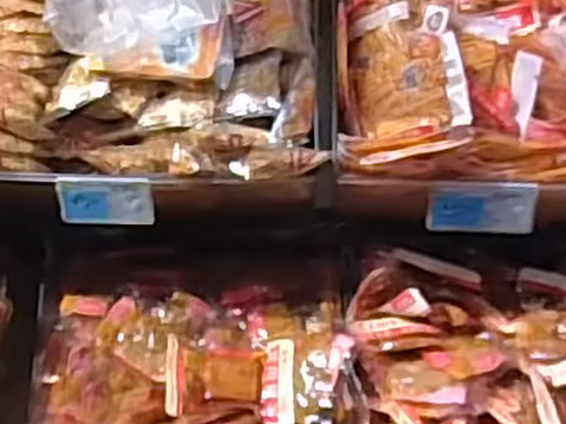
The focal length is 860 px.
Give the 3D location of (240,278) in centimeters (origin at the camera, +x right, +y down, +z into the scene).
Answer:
(-4.6, 6.9, 91.6)

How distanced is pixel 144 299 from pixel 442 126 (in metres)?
0.33

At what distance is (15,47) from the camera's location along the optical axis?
2.343 feet

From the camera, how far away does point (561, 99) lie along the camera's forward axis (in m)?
0.71

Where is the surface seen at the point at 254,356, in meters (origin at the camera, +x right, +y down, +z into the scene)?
(-0.028, 0.133, 0.815)

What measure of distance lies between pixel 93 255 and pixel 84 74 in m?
0.23

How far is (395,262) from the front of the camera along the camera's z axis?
33.06 inches

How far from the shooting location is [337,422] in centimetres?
77.2

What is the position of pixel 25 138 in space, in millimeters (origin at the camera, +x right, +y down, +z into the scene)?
(-215, -61, 698)

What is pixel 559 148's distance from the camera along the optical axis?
710mm

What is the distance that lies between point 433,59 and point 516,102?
7.7 cm

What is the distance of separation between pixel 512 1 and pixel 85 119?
38.0 cm

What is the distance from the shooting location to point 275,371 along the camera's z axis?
2.621ft

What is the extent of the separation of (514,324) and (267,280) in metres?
0.24

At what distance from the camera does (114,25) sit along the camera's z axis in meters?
0.66

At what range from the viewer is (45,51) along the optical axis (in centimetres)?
70.3

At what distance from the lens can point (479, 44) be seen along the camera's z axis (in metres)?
0.73
